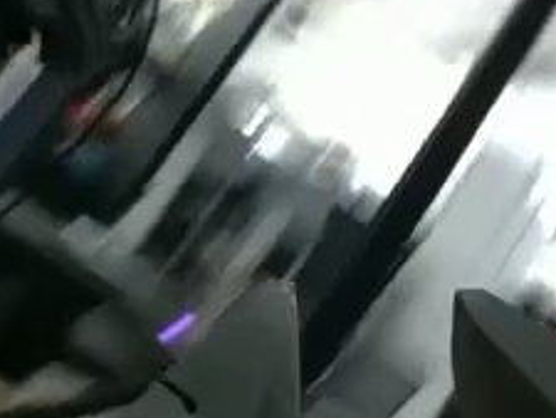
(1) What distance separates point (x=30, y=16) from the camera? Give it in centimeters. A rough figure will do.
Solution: Maybe 43 centimeters.
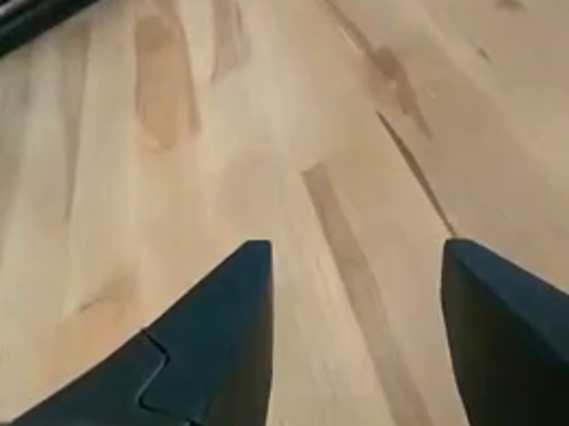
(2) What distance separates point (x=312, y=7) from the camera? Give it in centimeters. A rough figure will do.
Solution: Maybe 43 centimeters.
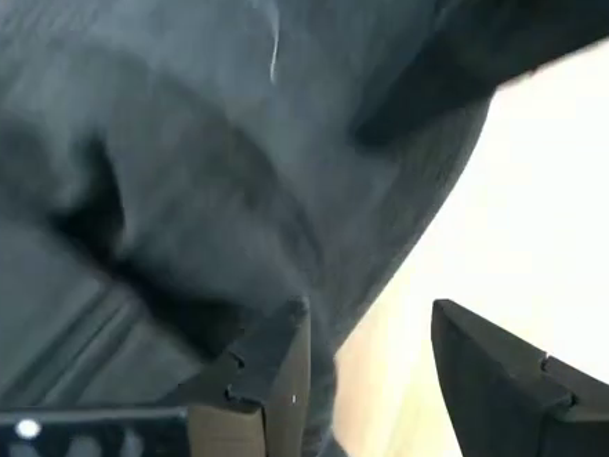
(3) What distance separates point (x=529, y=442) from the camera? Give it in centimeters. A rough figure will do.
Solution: Maybe 6 centimeters.
